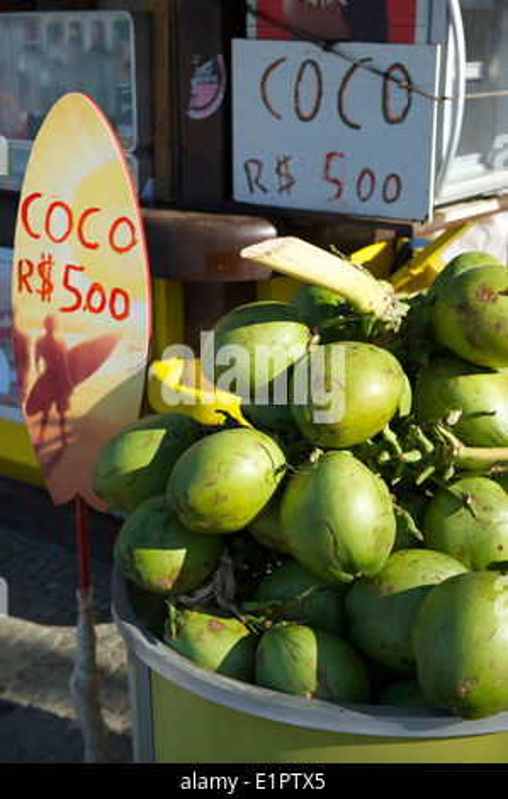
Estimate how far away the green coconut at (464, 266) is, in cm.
212.9
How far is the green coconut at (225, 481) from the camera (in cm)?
178.4
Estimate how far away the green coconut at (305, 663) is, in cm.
173.0
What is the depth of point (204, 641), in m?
1.82
